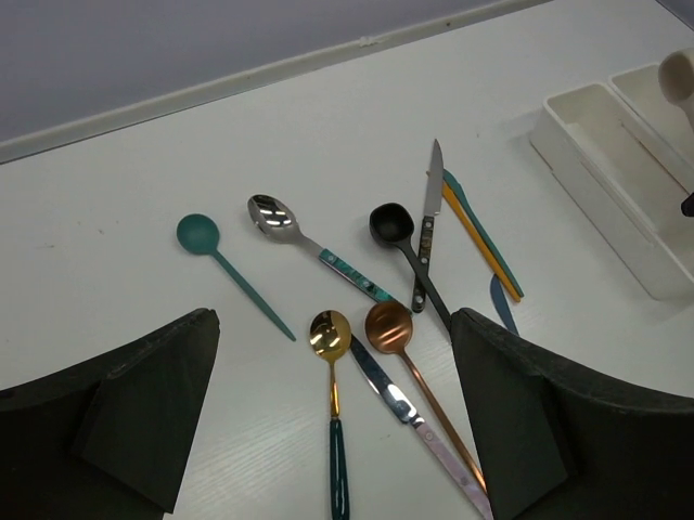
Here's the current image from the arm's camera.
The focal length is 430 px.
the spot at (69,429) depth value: 2.8 inches
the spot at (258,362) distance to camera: 15.8 inches
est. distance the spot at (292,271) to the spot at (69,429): 14.8 inches
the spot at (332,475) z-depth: 14.1 inches
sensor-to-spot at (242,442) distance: 14.6 inches
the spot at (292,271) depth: 17.5 inches
